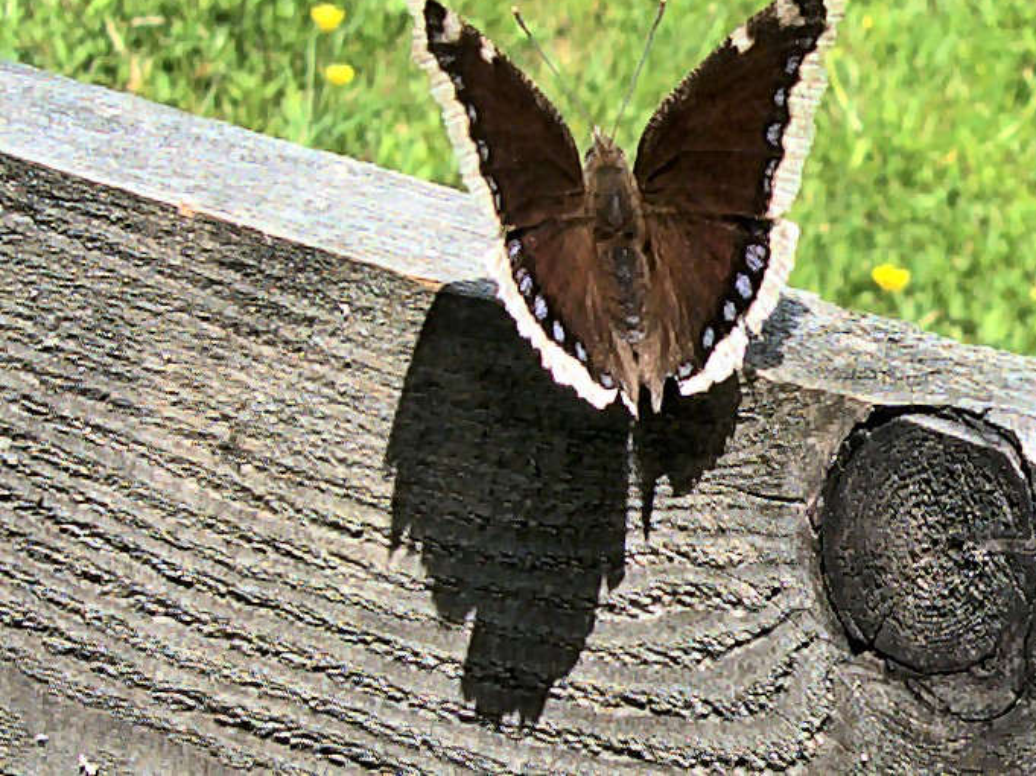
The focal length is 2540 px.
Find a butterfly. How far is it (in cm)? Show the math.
Location: (648, 216)
Opposite edges: (493, 277), (825, 85)
Apparent size = sqrt((825 - 493)^2 + (277 - 85)^2) = 384 px
Real size ≈ 4.7 cm
Depth = focal length * real size / apparent size = 2540 * 4.7 / 384 = 31.1 cm
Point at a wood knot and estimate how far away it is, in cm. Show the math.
Location: (936, 554)
Opposite edges: (899, 414), (975, 718)
Apparent size = sqrt((975 - 899)^2 + (718 - 414)^2) = 313 px
Real size ≈ 3.4 cm
Depth = focal length * real size / apparent size = 2540 * 3.4 / 313 = 27.6 cm
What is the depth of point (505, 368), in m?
0.291
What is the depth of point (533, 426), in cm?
29.1
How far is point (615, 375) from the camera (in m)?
0.283
